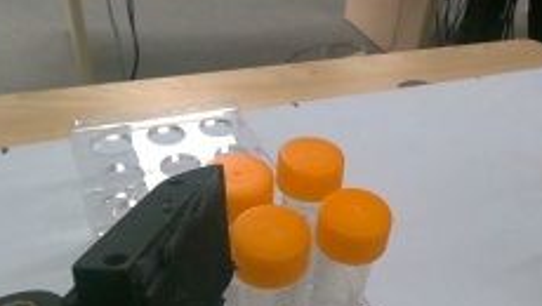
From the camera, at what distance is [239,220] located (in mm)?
136

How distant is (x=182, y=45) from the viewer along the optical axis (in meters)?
1.996

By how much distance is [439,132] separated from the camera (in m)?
0.398

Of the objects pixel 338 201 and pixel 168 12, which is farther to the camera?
pixel 168 12

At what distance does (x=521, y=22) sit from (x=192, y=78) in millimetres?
1327

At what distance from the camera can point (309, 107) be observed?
41.6 cm

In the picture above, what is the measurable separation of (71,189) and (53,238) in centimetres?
4.1

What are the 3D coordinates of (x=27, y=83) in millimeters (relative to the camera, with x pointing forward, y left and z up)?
(1749, 739, 210)

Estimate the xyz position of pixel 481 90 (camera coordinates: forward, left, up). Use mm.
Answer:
(463, -199, 60)

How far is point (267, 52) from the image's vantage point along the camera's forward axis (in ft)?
6.574

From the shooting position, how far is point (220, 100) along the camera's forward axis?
454 mm

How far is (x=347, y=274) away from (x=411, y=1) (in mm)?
1782

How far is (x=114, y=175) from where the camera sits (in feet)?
0.754

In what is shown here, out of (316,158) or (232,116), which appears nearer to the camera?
(316,158)

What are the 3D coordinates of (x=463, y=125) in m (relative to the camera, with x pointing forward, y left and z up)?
(0.410, -0.160, 0.023)

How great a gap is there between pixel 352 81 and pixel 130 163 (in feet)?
1.011

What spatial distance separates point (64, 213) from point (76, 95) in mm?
163

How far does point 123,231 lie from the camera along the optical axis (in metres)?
0.075

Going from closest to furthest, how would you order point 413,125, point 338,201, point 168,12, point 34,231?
1. point 338,201
2. point 34,231
3. point 413,125
4. point 168,12

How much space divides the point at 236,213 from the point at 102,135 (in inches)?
4.92

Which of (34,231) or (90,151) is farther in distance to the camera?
(34,231)

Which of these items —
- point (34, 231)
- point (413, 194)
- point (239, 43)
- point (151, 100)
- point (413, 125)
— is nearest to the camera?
point (34, 231)

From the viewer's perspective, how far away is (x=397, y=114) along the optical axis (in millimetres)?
417
